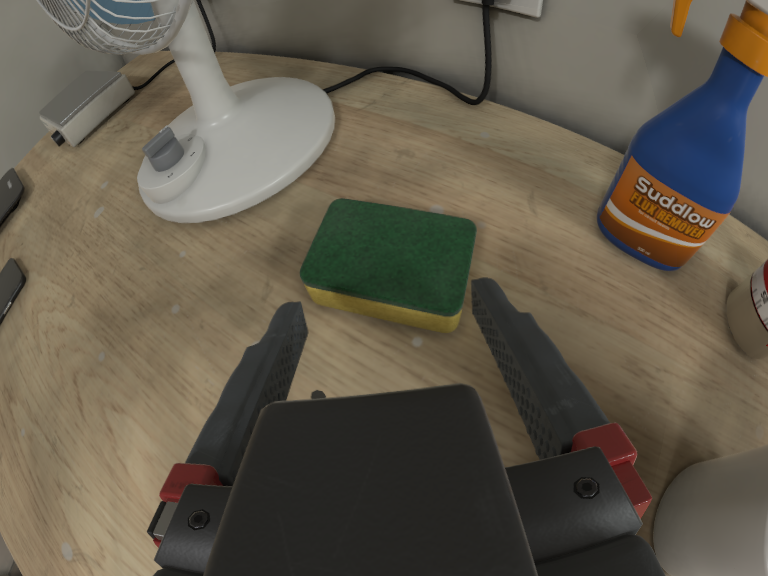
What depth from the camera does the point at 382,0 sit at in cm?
30.6

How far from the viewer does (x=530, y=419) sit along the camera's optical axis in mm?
92

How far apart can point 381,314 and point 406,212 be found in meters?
0.06

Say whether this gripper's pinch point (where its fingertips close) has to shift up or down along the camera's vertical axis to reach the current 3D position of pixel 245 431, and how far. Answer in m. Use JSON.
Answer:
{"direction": "down", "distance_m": 0.030}

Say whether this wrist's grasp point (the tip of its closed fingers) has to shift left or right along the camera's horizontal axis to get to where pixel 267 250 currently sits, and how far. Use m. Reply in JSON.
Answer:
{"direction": "left", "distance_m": 0.086}

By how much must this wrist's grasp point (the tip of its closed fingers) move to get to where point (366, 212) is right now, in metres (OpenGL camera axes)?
(-0.012, 0.055, -0.060)

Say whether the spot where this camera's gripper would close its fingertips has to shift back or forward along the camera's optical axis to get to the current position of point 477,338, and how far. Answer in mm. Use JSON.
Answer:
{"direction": "forward", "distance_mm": 48}

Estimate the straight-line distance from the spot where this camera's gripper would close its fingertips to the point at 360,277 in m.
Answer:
0.04

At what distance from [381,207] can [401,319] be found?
0.07 m

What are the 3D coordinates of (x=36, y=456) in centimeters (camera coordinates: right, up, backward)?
(-28.6, -13.9, -19.0)

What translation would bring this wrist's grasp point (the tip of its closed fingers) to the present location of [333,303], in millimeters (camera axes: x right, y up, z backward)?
(-32, -1, -56)

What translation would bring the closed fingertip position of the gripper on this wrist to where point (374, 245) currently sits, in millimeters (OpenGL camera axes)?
(-7, 33, -48)

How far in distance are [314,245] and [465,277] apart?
90mm

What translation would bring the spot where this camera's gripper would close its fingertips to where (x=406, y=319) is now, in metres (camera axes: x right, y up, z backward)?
(0.011, -0.010, -0.047)

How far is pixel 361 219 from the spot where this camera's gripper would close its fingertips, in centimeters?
7.8

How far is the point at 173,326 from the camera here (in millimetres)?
238

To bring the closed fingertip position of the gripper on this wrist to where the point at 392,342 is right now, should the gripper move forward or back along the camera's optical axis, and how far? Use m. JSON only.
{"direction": "forward", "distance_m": 0.052}

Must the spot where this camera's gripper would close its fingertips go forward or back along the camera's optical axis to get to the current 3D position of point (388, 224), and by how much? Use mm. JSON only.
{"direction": "forward", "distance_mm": 54}

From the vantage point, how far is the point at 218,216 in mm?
277

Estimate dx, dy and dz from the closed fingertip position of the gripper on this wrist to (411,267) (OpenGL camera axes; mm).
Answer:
(14, 20, -38)
